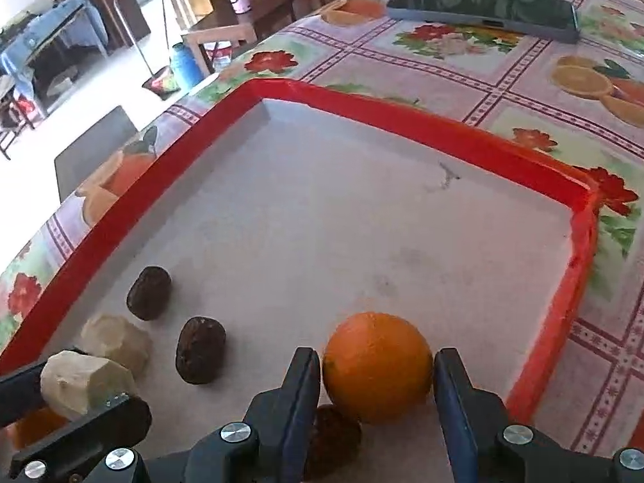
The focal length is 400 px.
Q1. width of the orange at pixel (x=376, y=364)? No need to be exact.
A1. 32 mm

Q2. The phone at pixel (x=547, y=17) or the orange at pixel (x=376, y=364): which one is nearer the camera?
A2. the orange

